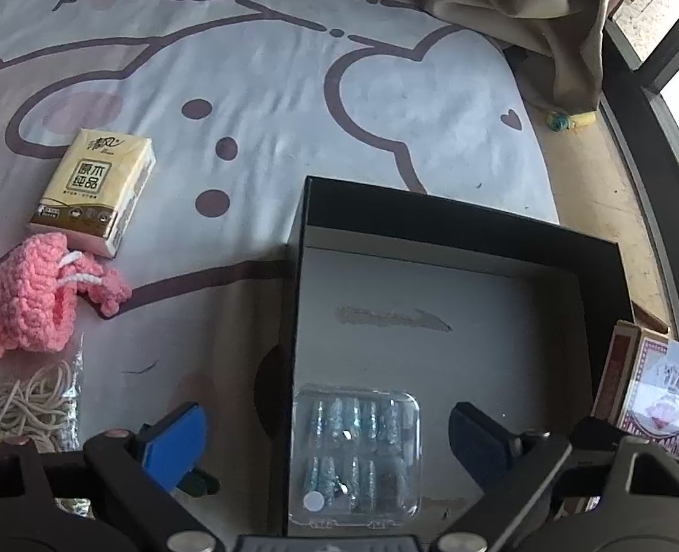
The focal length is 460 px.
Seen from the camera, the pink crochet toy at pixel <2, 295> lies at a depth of 17.8 cm.
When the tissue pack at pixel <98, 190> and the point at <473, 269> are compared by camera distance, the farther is the point at <473, 269>.
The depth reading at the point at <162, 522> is 6.2 cm.
